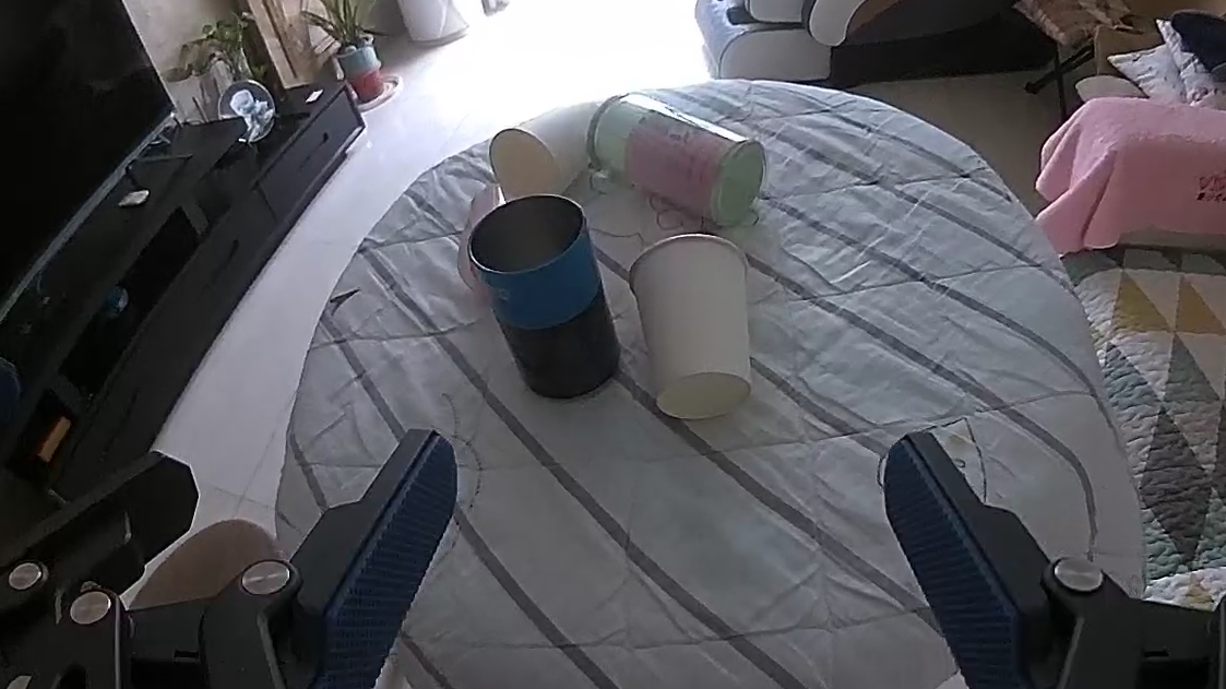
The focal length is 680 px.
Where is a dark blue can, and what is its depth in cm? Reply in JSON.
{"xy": [543, 285], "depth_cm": 33.9}
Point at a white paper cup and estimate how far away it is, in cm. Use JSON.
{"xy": [688, 285], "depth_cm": 37.7}
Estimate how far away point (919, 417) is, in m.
0.357
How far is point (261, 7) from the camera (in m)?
1.882
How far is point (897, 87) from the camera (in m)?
1.937
